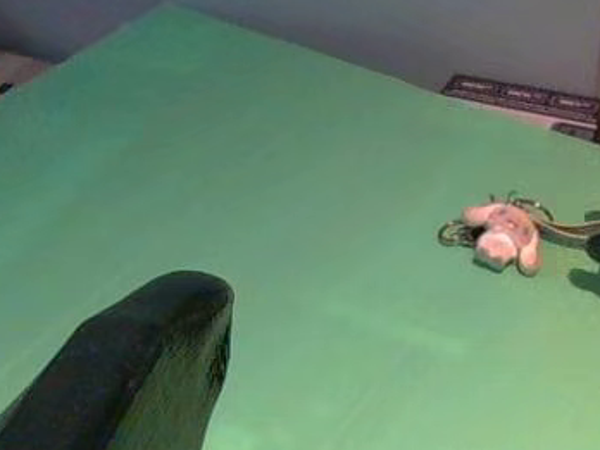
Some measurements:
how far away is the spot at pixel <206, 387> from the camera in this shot 9.6 cm
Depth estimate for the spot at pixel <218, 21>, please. 65.3 cm
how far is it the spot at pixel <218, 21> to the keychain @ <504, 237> 37.5 cm
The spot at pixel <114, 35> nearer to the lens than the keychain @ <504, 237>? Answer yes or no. No
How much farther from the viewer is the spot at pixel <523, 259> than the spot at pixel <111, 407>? 32.3 cm
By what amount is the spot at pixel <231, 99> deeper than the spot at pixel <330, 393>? 20.1 cm
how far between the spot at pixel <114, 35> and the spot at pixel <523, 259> 44.4 cm
